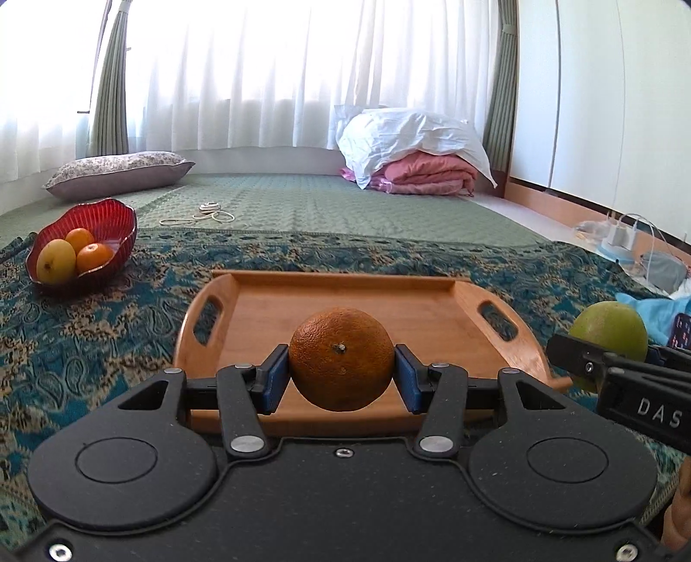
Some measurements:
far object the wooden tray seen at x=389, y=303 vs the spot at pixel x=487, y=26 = The spot at pixel x=487, y=26.
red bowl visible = Yes.
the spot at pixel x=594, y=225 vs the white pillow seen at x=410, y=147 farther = The white pillow seen at x=410, y=147.
